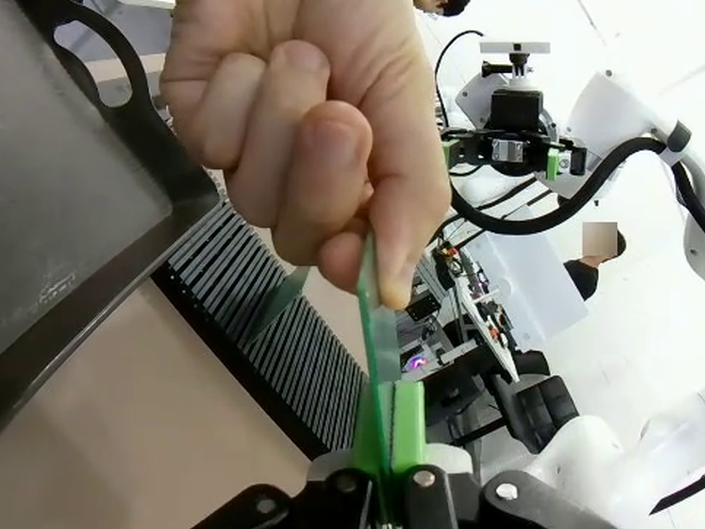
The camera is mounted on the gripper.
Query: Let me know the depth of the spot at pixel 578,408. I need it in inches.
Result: 133.7 inches
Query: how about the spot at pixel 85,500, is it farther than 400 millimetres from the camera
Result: No
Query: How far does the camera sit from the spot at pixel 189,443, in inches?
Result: 14.4 inches
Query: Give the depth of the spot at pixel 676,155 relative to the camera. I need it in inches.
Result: 22.5 inches
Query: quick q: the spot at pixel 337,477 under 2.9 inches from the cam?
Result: No
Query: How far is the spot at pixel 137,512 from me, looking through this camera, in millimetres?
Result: 288 millimetres
